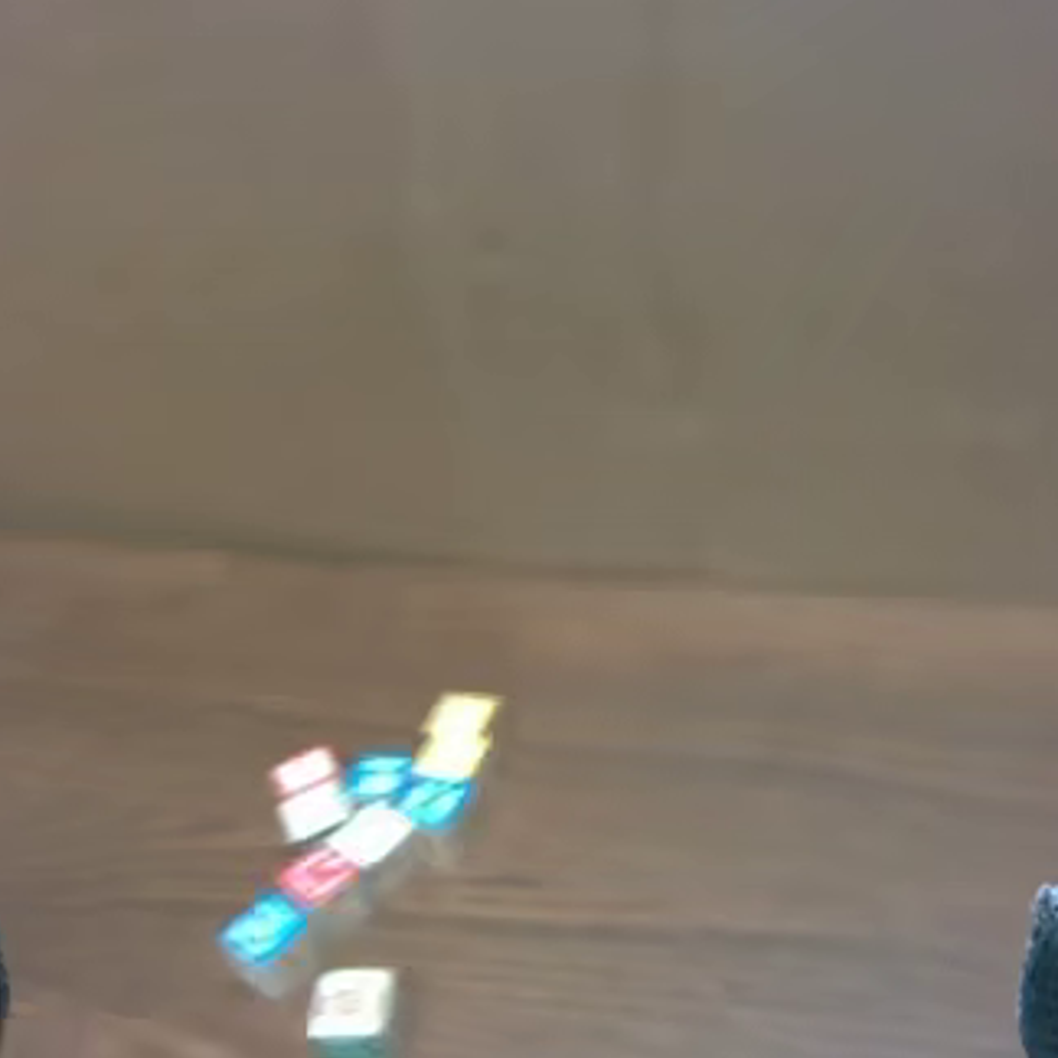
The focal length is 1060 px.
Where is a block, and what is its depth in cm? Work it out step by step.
Position in the image: (354, 1017)
Endpoints: (308, 1018), (396, 1018)
Size in pixels = 396 - 308 = 88 px
Real size ≈ 3.8 cm
Distance = focal length × real size / size in pixels = 1060 × 3.8 / 88 = 45.8 cm
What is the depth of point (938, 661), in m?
0.61
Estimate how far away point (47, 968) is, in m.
0.53
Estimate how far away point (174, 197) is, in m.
0.69
